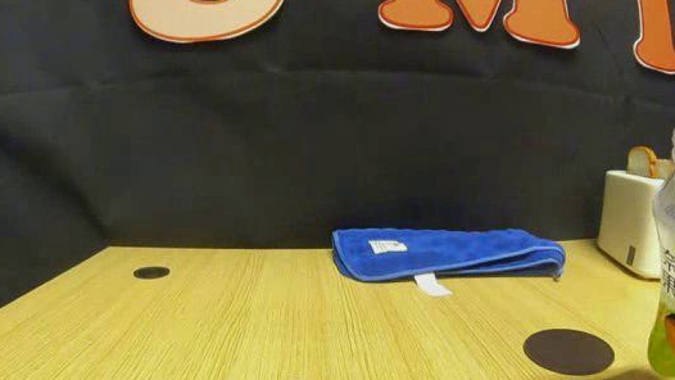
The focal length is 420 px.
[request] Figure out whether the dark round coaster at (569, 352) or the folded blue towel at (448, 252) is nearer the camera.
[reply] dark round coaster
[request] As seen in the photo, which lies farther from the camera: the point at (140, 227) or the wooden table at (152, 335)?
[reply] point at (140, 227)
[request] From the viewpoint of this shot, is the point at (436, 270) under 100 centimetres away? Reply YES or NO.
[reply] YES
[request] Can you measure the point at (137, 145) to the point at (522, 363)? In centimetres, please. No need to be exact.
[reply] 61
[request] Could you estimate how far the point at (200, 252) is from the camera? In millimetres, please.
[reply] 642
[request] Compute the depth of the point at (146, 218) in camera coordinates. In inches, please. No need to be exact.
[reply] 25
